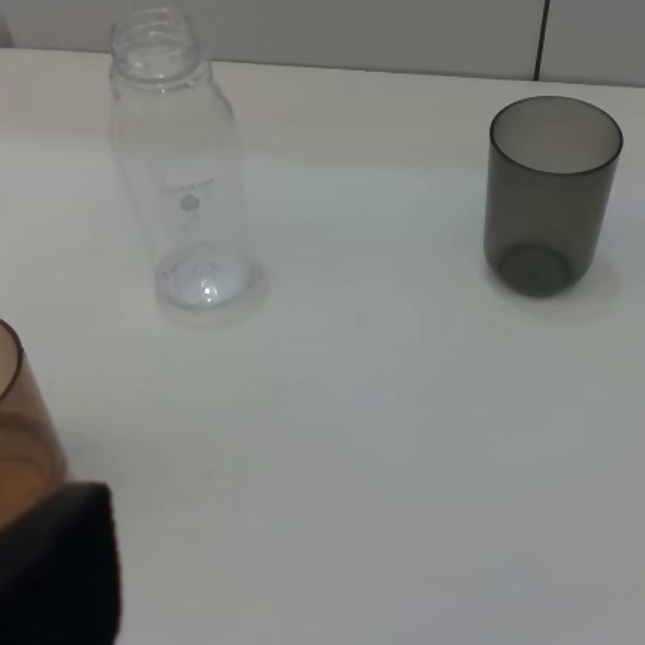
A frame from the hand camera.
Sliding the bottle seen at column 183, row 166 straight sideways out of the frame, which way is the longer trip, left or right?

right

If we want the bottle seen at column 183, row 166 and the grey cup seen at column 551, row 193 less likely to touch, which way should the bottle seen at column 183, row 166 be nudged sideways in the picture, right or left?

left

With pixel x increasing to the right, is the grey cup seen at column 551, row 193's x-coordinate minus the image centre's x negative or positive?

positive

